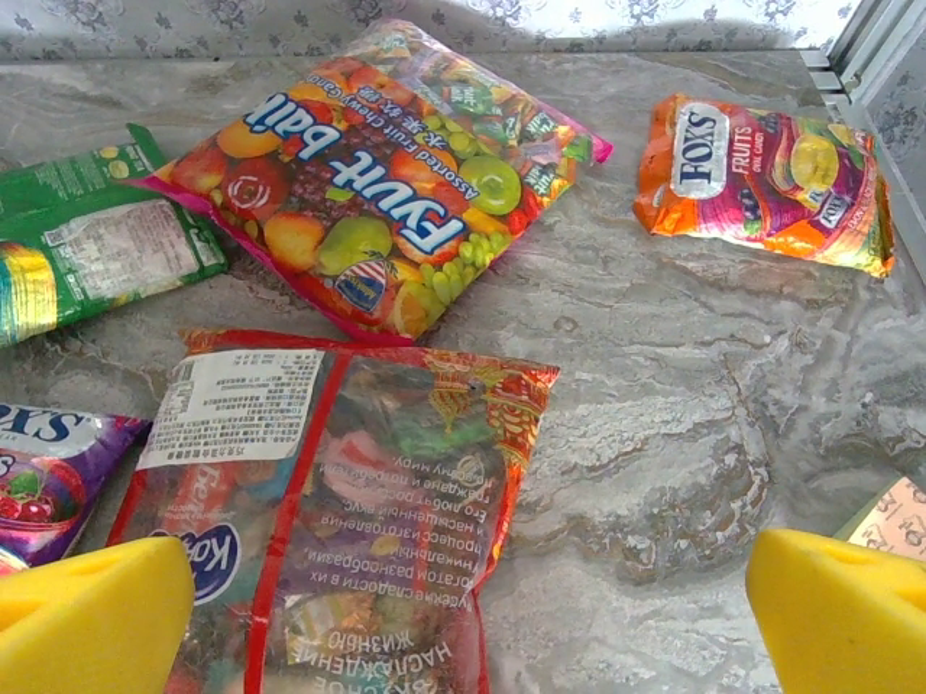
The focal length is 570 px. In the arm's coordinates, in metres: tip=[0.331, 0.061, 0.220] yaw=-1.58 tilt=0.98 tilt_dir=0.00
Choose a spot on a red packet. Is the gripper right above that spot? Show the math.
Red packet: pixel (347, 506)
Going straight down, the gripper lands at: (476, 631)
Error right in the picture ≈ -0.054 m
Error up in the picture ≈ 0.051 m
Picture right, in the arm's axes = (cos(yaw), sin(yaw)) = (cos(-1.58), sin(-1.58)) = (-0.009, -1.000)
Picture up, in the arm's axes = (-sin(yaw), cos(yaw)) = (1.000, -0.009)
Move = error right × picture right + error up × picture up = -0.054 × (-0.009, -1.000) + 0.051 × (1.000, -0.009) = (0.051, 0.054) m
New position = tip + move = (0.331, 0.061) + (0.051, 0.054) = (0.382, 0.115) m
Length of the move = √(0.051² + 0.054²) = 0.074 m
Lined up (within 0.02 m)? 0.074 ≥ 0.02, so no
